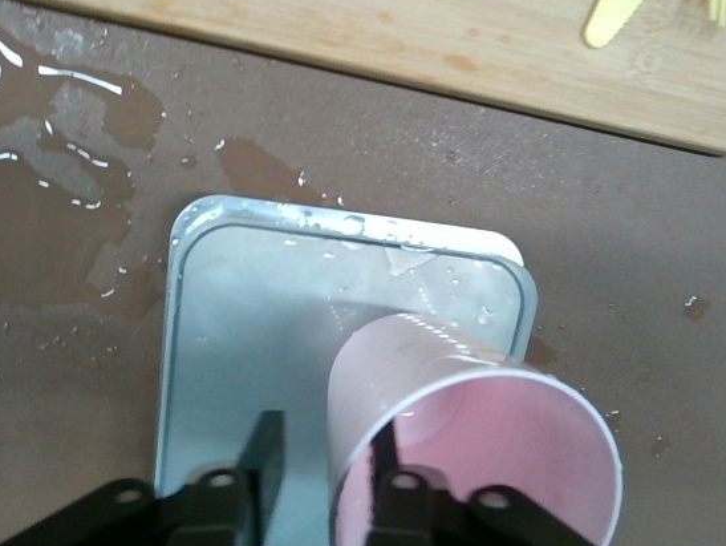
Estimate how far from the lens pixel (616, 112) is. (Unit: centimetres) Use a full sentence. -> Pixel (616, 112) appears at a camera distance of 21.8 cm.
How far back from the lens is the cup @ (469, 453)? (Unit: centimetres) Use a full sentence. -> The camera is separated from the cup @ (469, 453) by 19.4 cm.
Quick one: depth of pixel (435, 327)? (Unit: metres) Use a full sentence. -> The distance from the camera to pixel (435, 327) is 0.184 m.
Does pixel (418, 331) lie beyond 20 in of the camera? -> no
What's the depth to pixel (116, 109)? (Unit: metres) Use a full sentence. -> The distance from the camera to pixel (116, 109) is 0.204 m.
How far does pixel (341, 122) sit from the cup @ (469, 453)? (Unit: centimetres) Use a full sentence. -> Measured in 3D, the distance from the cup @ (469, 453) to pixel (341, 122) is 14.2 cm.
